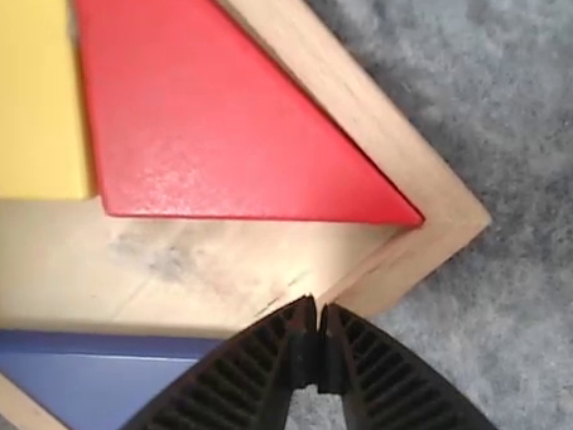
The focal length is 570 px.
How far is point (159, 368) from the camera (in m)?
0.137
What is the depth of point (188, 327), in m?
0.142
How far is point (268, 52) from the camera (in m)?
0.115
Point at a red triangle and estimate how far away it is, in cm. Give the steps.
Pixel: (211, 114)
Opposite edges: (104, 208), (264, 52)
Size in pixels = √((264 - 104)² + (208 - 52)²) = 223 px
Actual size ≈ 4.8 cm
Depth = focal length · actual size / size in pixels = 570 · 4.8 / 223 = 12.3 cm
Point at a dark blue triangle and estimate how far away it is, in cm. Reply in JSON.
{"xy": [83, 371], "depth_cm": 13.9}
